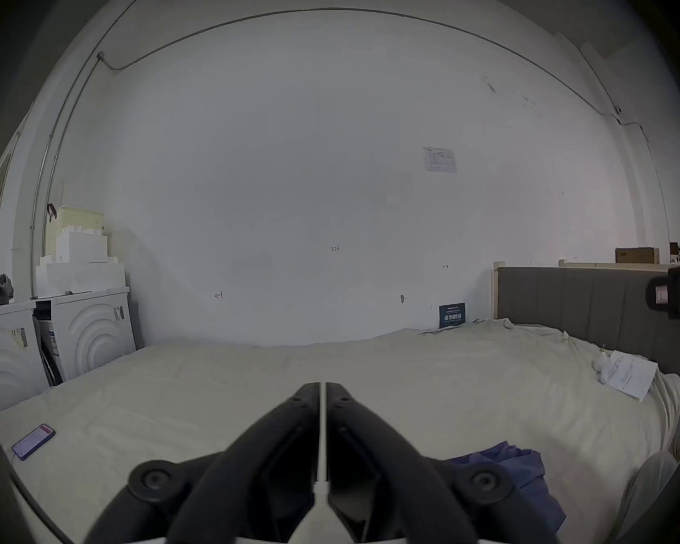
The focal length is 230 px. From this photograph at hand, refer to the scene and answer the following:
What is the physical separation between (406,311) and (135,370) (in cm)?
133.5

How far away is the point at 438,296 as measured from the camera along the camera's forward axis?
4.072 ft

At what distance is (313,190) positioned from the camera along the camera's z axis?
3.883 feet

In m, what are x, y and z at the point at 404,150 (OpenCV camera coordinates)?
(0.386, -0.708, 1.220)

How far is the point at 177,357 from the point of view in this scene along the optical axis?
843 mm

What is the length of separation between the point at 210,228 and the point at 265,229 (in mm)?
325

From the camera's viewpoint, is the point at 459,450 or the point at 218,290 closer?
the point at 459,450

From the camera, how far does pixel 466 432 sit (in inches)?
14.57

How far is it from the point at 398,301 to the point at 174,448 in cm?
114.6

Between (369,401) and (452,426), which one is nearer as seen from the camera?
(452,426)

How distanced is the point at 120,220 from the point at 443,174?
212.6cm

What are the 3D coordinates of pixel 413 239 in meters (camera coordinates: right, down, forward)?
(0.401, -0.176, 1.229)

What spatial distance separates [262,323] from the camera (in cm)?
116.4

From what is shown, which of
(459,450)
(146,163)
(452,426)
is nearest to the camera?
(459,450)

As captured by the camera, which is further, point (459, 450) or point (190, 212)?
point (190, 212)

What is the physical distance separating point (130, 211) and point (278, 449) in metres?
1.77

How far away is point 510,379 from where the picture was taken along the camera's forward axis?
52.5 centimetres

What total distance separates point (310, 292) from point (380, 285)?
1.219ft

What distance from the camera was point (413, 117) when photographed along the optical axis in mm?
1222

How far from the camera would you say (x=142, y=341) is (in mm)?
1103

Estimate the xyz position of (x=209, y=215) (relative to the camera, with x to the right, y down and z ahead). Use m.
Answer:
(-0.723, -0.326, 1.140)

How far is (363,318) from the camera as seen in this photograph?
1206 millimetres

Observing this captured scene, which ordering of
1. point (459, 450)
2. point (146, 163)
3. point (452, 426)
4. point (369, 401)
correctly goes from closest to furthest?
point (459, 450)
point (452, 426)
point (369, 401)
point (146, 163)
